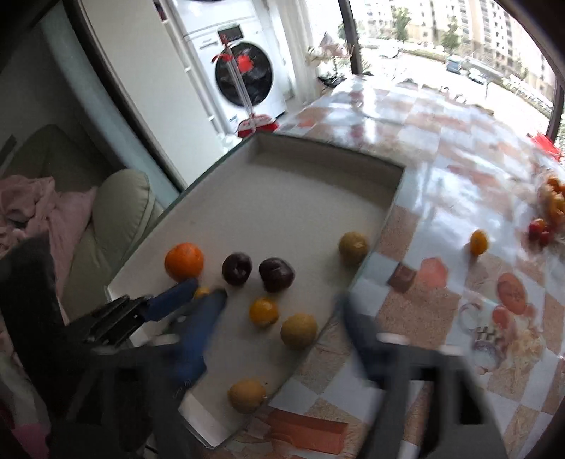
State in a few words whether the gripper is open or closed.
It is open.
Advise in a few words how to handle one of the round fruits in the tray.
Grip gently to avoid bruising.
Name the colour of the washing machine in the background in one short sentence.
The washing machine is white.
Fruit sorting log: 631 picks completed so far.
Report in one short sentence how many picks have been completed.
631 picks have been completed.
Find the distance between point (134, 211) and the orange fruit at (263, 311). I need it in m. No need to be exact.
About 0.52 m.
